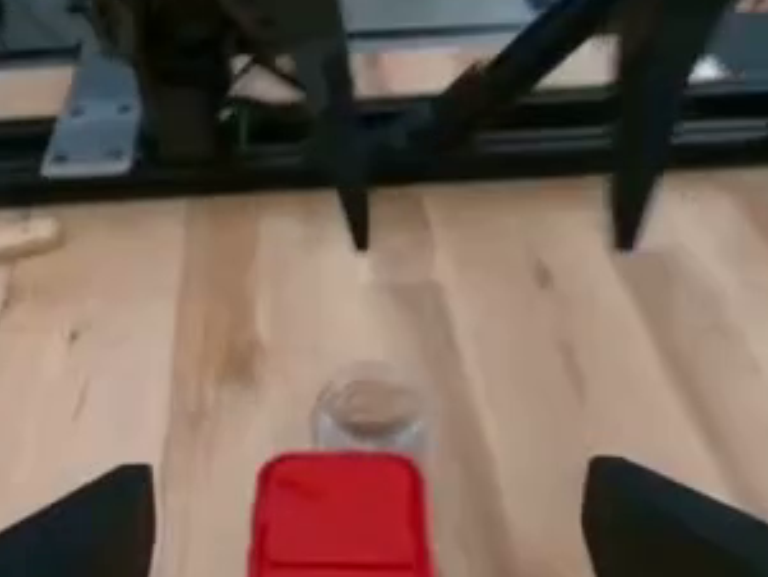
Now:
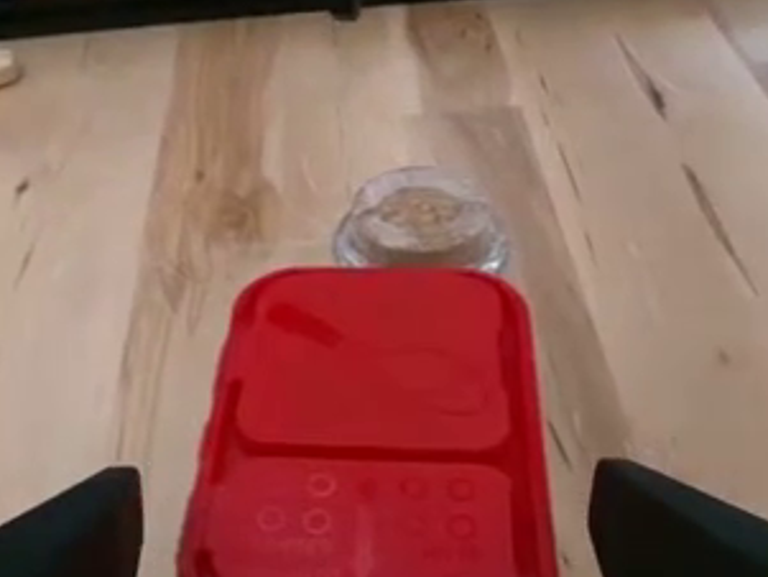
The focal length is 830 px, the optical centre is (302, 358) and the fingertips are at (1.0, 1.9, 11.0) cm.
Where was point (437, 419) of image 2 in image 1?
[374, 546]
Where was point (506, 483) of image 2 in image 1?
out of view
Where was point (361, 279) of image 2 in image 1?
[330, 460]
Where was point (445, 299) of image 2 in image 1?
[378, 476]
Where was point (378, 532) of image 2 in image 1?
out of view
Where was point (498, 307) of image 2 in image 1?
[409, 480]
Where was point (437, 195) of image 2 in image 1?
[381, 384]
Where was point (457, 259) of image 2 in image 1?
[394, 427]
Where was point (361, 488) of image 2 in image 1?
out of view
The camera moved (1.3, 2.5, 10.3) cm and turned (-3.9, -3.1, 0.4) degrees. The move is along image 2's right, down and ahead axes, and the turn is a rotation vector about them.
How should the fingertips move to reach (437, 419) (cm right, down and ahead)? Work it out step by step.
Same point in image 1: (374, 546)
Lens distortion: small
With the camera's turn undone = (374, 546) rotated by (3.9, 3.1, -0.4) degrees = (419, 488)
Shift in y = 488 - 419 = 69 px
Pixels from centre = 488 - 358 = 130 px
Depth = (focal length × move down - pixels from centre × move ahead) / shift = (830 × 2.5 - 130 × 10.3) / 69 = (2075 - 1339) / 69 = 736 / 69 = 10.7 cm
Right of the camera = (x - centre x) × depth / focal length = (437 - 302) × 10.7 / 830 = 1.7 cm
Down from the camera = (y - centre y) × depth / focal length = (419 - 358) × 10.7 / 830 = 0.8 cm
Offset = (right, down, depth) - fingertips = (1.7, 0.8, 10.7) - (1.0, 1.9, 11.0) = (0.7, -1.1, -0.3) cm
Would the fingertips close on that exact spot? maybe
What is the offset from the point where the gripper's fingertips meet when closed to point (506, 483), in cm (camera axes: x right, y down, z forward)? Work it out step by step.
Same point in image 1: out of view, so can't triangulate
Depth by eye ≈ 10.6 cm
Right of the camera = (x - centre x) × depth / focal length = (506 - 302) × 10.6 / 830 = 2.6 cm
Down from the camera = (y - centre y) × depth / focal length = (483 - 358) × 10.6 / 830 = 1.6 cm
Offset = (right, down, depth) - fingertips = (2.6, 1.6, 10.6) - (1.0, 1.9, 11.0) = (1.6, -0.3, -0.4) cm
Would the fingertips close on that exact spot? yes
